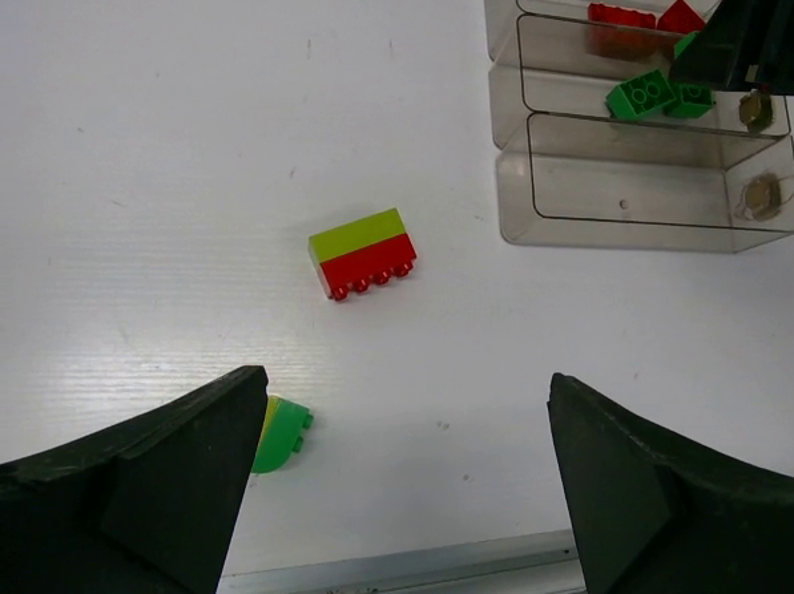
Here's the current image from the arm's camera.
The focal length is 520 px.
A vertical partition drawn in the image halfway between the green brick at (643, 96) and the yellow-green brick at (379, 226) splits the picture in two. Which part holds the yellow-green brick at (379, 226): left or right?
(A) left
(B) right
(A) left
Moving the green brick at (643, 96) which way, right or left, would make it more off-centre in the picture?
(A) left
(B) right
(B) right
If the image were displayed upside down on a monitor, which of the yellow-green brick at (379, 226) or the green brick at (643, 96) would a viewer see further up the screen?
(A) the green brick
(B) the yellow-green brick
(B) the yellow-green brick
